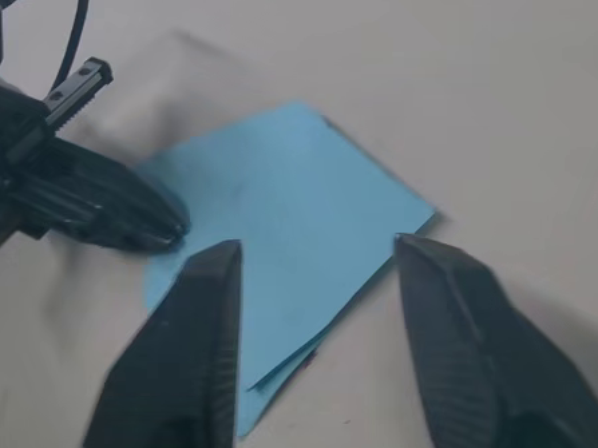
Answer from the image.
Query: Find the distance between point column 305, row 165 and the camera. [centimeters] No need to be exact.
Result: about 19cm
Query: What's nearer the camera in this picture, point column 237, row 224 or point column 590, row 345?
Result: point column 590, row 345
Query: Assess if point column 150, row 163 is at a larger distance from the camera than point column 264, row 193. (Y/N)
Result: Y
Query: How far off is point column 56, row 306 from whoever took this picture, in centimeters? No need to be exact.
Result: about 24cm
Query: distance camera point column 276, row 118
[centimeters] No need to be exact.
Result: about 21cm
